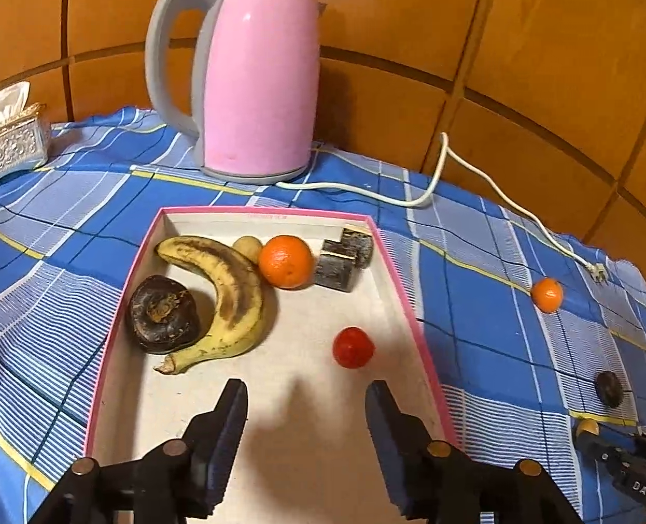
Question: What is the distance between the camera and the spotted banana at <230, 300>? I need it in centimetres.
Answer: 19.3 centimetres

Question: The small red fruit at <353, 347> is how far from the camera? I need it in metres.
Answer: 0.185 metres

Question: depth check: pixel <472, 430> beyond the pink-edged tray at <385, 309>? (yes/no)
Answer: no

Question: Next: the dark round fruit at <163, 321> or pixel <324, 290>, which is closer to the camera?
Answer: the dark round fruit at <163, 321>

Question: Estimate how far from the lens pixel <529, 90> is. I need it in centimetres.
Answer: 37.3 centimetres

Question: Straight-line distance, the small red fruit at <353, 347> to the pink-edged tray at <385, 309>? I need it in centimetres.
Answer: 6.1 centimetres

